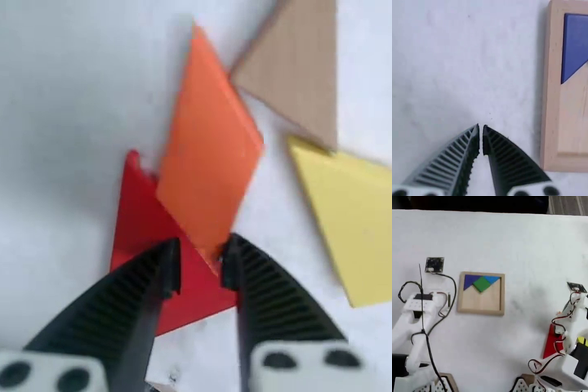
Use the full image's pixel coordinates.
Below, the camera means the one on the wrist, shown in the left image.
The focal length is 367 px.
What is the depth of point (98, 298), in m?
0.097
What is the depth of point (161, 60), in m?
0.088
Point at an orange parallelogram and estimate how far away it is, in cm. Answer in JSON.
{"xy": [209, 163], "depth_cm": 10.6}
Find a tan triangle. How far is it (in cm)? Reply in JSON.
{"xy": [298, 69], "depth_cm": 8.5}
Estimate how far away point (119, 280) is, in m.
0.104
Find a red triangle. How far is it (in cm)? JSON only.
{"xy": [148, 237], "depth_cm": 12.5}
